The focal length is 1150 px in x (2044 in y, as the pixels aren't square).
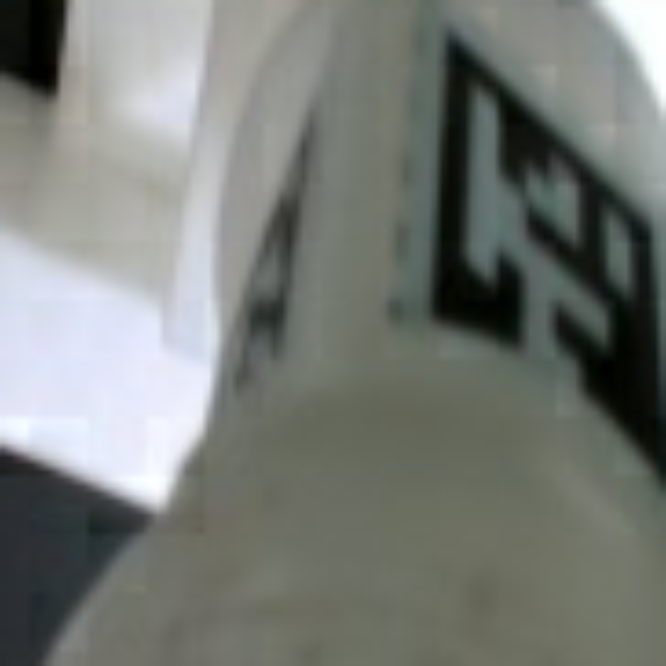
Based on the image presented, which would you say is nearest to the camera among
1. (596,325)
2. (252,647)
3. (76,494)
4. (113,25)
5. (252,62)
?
(252,647)

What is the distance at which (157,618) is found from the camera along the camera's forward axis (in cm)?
6.2

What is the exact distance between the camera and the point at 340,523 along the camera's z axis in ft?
0.208

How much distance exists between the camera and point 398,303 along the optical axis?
0.265 ft

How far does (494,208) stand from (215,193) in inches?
1.91

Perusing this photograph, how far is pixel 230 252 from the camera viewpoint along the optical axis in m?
0.112

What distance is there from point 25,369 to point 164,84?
0.032 m

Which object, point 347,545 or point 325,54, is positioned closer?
point 347,545

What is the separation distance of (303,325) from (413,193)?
1.0 cm

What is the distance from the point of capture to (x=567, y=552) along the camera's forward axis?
0.211 ft

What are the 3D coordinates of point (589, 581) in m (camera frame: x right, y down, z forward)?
(0.014, 0.008, 0.063)

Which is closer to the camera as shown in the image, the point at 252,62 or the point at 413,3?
the point at 413,3

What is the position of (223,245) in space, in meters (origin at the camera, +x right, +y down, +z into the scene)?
(-0.011, -0.005, 0.114)

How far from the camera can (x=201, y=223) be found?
0.435 feet

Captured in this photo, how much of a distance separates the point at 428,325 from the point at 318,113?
0.076 ft

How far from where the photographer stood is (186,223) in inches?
5.26

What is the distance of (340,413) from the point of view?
0.235 ft

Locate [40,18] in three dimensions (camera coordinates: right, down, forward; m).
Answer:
(-0.048, -0.029, 0.186)

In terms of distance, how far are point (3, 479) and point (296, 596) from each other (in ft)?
0.532

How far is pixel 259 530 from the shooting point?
0.211ft

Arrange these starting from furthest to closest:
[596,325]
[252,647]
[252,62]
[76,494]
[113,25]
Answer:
[76,494] > [113,25] > [252,62] > [596,325] > [252,647]

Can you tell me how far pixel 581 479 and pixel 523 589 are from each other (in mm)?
11

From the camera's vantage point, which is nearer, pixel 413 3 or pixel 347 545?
pixel 347 545
